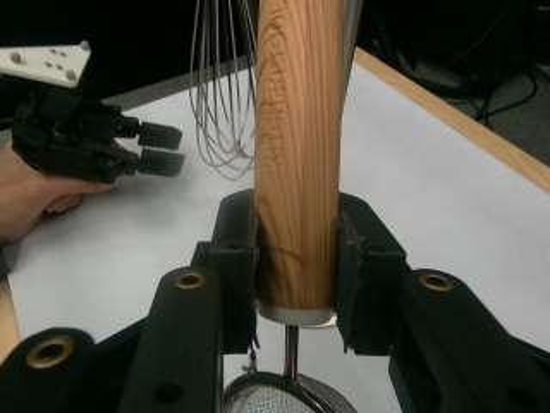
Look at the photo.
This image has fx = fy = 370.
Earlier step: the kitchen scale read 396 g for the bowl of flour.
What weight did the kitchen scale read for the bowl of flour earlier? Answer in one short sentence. The scale read 396 g.
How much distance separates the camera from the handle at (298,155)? I'd estimate 9.2 centimetres.
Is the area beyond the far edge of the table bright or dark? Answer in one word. Dark
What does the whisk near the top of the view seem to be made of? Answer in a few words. Thin metal wire
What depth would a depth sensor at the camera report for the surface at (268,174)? Depth: 9.4 centimetres.
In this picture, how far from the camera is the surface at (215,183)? The surface at (215,183) sits about 40.0 centimetres away.
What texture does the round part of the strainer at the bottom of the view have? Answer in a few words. A fine mesh
